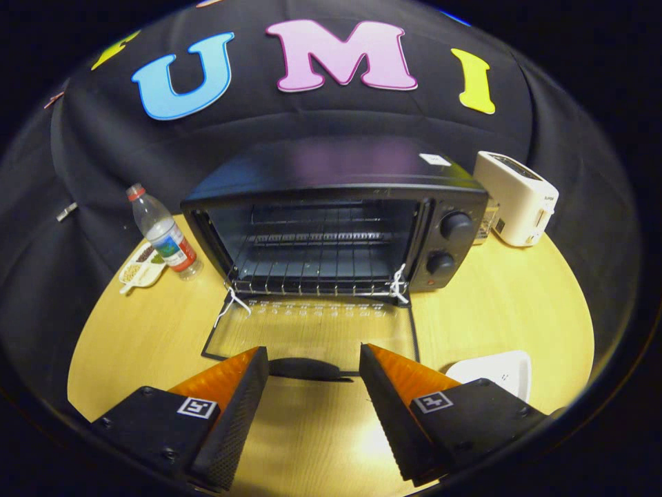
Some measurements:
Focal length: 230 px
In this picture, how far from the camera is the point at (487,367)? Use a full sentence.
The scene depth at the point at (487,367) is 0.212 metres.
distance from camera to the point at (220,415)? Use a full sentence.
From the lens, the point at (220,415) is about 0.055 metres away.
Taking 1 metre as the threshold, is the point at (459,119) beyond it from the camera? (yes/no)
no
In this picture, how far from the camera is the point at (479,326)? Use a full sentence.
The camera is separated from the point at (479,326) by 0.264 metres.
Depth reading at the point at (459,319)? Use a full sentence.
The camera is separated from the point at (459,319) by 0.278 metres.
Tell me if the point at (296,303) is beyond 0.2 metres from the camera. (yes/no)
yes
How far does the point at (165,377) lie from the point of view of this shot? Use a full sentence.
The distance between the lens and the point at (165,377) is 0.222 metres.
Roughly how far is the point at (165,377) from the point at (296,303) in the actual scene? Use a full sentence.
The real-world distance between the point at (165,377) and the point at (296,303) is approximately 0.266 metres.
